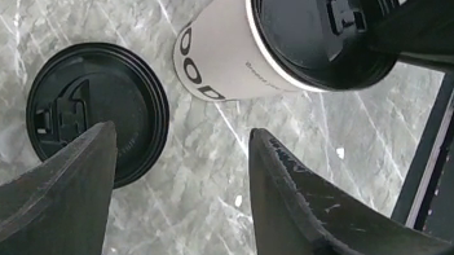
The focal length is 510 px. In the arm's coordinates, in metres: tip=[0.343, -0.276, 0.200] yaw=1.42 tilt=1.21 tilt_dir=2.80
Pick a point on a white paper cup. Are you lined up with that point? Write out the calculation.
White paper cup: pixel (224, 62)
Spot straight below the gripper: (56, 182)
Gap right in the picture ≈ 0.075 m
Gap up in the picture ≈ 0.067 m
Picture right, in the arm's axes = (cos(yaw), sin(yaw)) = (cos(1.42), sin(1.42)) = (0.150, 0.989)
Picture up, in the arm's axes = (-sin(yaw), cos(yaw)) = (-0.989, 0.150)
Move = gap right · picture right + gap up · picture up = 0.075 · (0.150, 0.989) + 0.067 · (-0.989, 0.150) = (-0.055, 0.084) m
Goal = tip + move = (0.343, -0.276) + (-0.055, 0.084) = (0.288, -0.192) m
Distance to move = √((-0.055)² + 0.084²) = 0.100 m
Lined up (within 0.02 m)? 0.100 ≥ 0.02, so no
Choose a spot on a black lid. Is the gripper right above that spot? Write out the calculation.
Black lid: pixel (95, 82)
Spot straight below the gripper: (56, 182)
Gap right in the picture ≈ 0.018 m
Gap up in the picture ≈ 0.064 m
Picture right, in the arm's axes = (cos(yaw), sin(yaw)) = (cos(1.42), sin(1.42)) = (0.150, 0.989)
Picture up, in the arm's axes = (-sin(yaw), cos(yaw)) = (-0.989, 0.150)
Move = gap right · picture right + gap up · picture up = 0.018 · (0.150, 0.989) + 0.064 · (-0.989, 0.150) = (-0.061, 0.027) m
Goal = tip + move = (0.343, -0.276) + (-0.061, 0.027) = (0.282, -0.249) m
Distance to move = √((-0.061)² + 0.027²) = 0.067 m
Lined up (within 0.02 m)? 0.067 ≥ 0.02, so no
